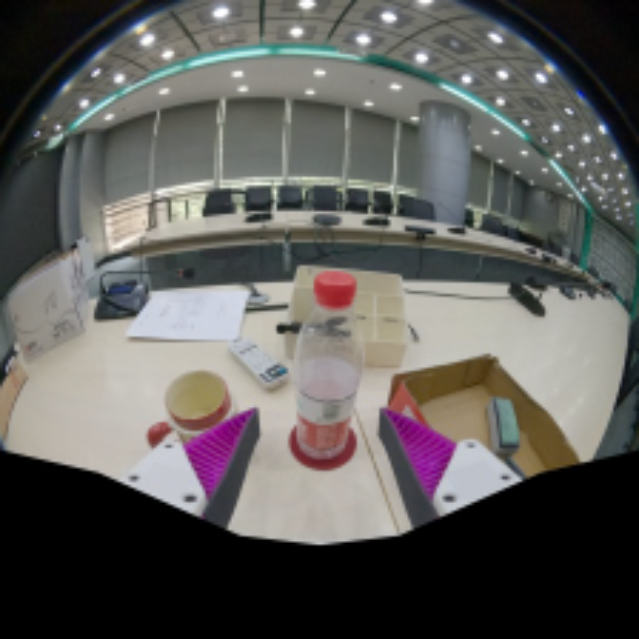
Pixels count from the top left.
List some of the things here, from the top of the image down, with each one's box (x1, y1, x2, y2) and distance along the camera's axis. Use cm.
black office chair: [277, 185, 305, 211], 434.7 cm
black office chair: [245, 185, 274, 211], 408.5 cm
black office chair: [308, 185, 342, 211], 431.1 cm
black office chair: [345, 188, 371, 214], 460.9 cm
black office chair: [203, 188, 237, 217], 376.9 cm
black office chair: [374, 191, 394, 214], 496.6 cm
black office chair: [402, 197, 436, 220], 295.5 cm
black office chair: [479, 214, 505, 237], 280.4 cm
black office chair: [505, 225, 519, 242], 314.6 cm
beige compartment organizer box: [285, 265, 408, 368], 46.7 cm
plastic bottle with red cap: [294, 271, 365, 462], 19.1 cm
white paper sheet: [126, 291, 248, 339], 53.4 cm
white remote control: [228, 337, 288, 391], 39.0 cm
cardboard box: [388, 357, 579, 476], 36.6 cm
red coaster: [288, 428, 357, 471], 27.8 cm

